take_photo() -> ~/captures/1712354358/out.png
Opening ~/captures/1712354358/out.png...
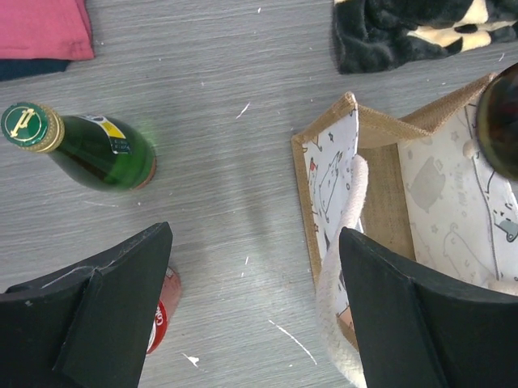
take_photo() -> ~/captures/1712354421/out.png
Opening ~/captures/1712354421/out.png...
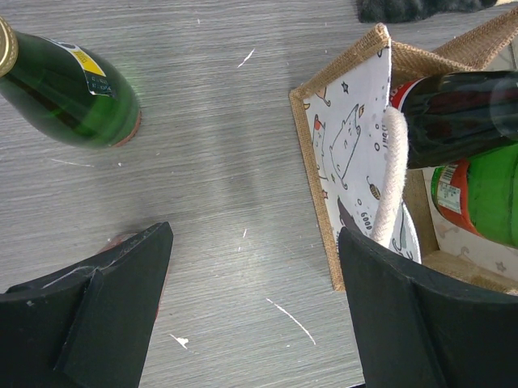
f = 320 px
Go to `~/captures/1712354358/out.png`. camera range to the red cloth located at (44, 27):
316 mm
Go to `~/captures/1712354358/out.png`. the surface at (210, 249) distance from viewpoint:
363 mm
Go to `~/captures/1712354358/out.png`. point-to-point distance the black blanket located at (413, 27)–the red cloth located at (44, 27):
406 mm
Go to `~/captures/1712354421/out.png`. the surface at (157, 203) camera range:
307 mm
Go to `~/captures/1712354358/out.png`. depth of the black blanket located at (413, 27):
375 mm
